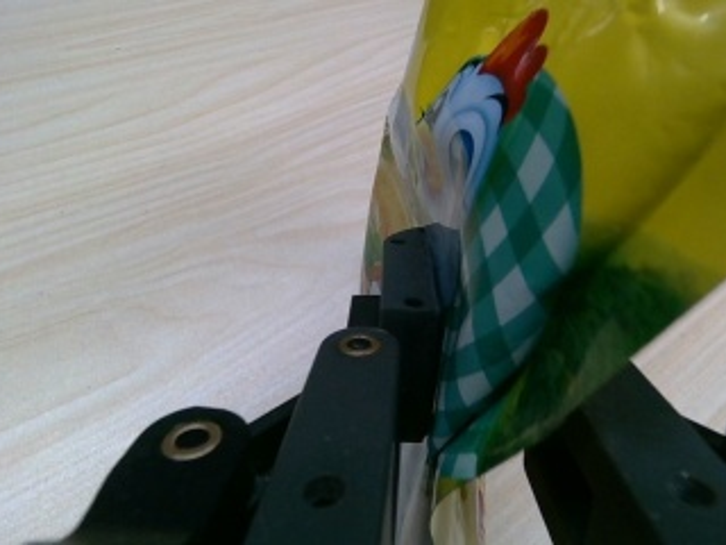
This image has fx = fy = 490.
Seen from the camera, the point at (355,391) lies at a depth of 6.6cm.
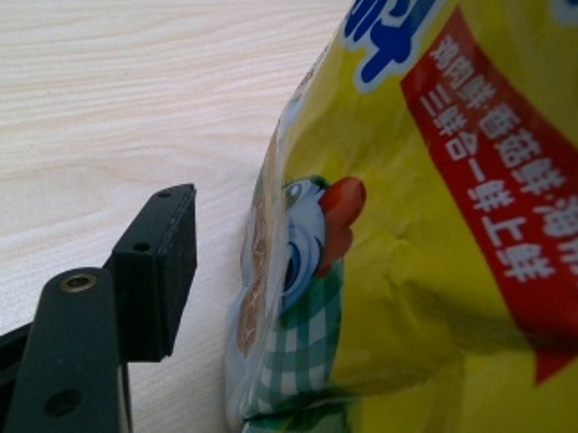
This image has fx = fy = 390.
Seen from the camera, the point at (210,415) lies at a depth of 12.8cm.
